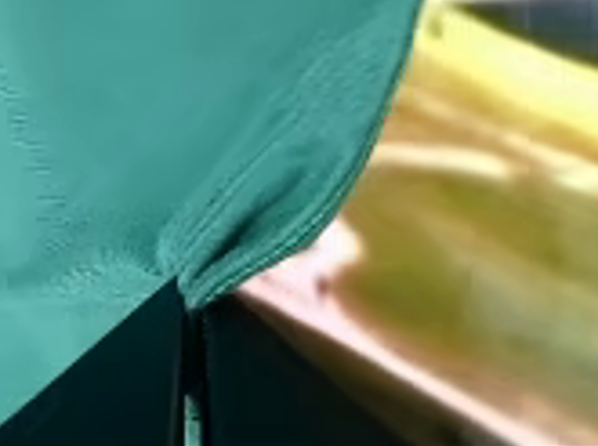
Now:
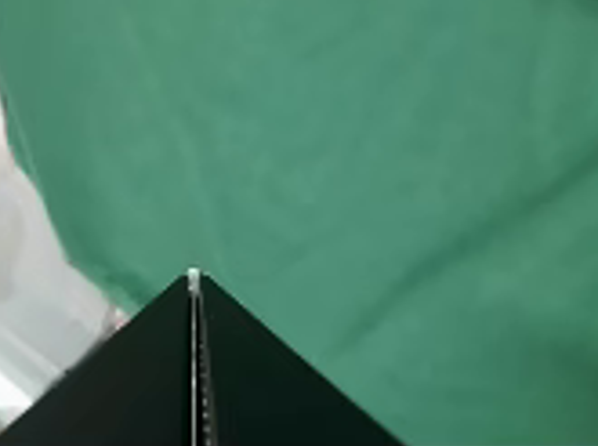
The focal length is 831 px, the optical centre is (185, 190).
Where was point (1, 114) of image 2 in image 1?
out of view
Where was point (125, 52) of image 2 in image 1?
out of view
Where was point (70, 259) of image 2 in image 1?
out of view
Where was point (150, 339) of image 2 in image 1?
on the gripper
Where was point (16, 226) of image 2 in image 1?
out of view
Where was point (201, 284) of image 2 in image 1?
on the gripper
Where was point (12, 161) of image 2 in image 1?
out of view
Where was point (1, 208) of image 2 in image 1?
out of view
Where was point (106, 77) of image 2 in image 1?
out of view
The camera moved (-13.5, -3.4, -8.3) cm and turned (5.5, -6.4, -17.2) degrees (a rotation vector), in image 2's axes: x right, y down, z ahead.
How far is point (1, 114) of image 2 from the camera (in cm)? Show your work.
In image 1: out of view, so can't triangulate
Estimated depth ≈ 72.0 cm
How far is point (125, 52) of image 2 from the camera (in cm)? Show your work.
In image 1: out of view, so can't triangulate
Estimated depth ≈ 57.6 cm
